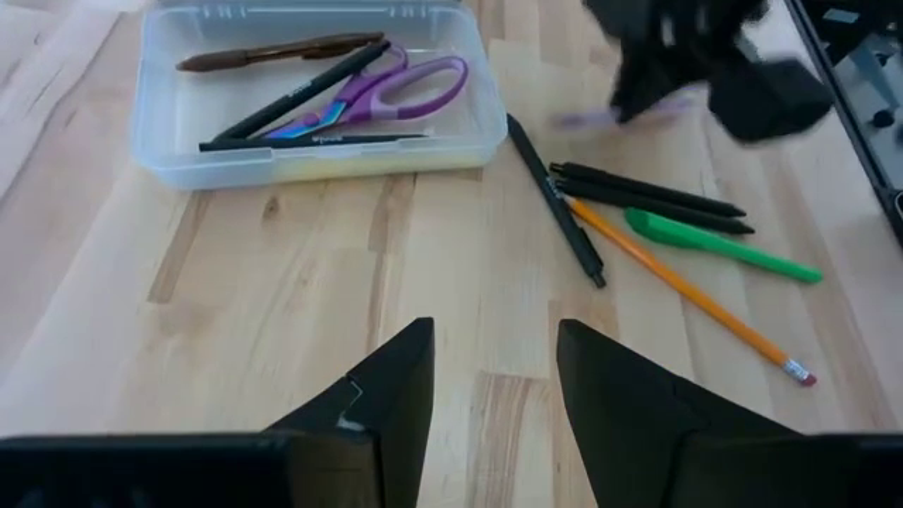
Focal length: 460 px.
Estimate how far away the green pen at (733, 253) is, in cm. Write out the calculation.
Physical size ≈ 13.4 cm
Opposite edges: (625, 217), (818, 282)
Size in pixels = √((818 − 625)² + (282 − 217)²) = 204 px
Depth = focal length × physical size ÷ size in pixels = 460 × 13.4 ÷ 204 = 30.2 cm
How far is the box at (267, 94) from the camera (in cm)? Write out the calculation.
Physical size ≈ 21.3 cm
Opposite edges: (136, 94), (498, 94)
Size in pixels = 498 − 136 = 362 px
Depth = focal length × physical size ÷ size in pixels = 460 × 21.3 ÷ 362 = 27.1 cm
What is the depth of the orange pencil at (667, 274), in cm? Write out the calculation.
Physical size ≈ 18.3 cm
Opposite edges: (565, 197), (813, 383)
Size in pixels = √((813 − 565)² + (383 − 197)²) = 310 px
Depth = focal length × physical size ÷ size in pixels = 460 × 18.3 ÷ 310 = 27.2 cm
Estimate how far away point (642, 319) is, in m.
0.272
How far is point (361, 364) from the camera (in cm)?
7.9
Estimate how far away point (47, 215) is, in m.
0.248
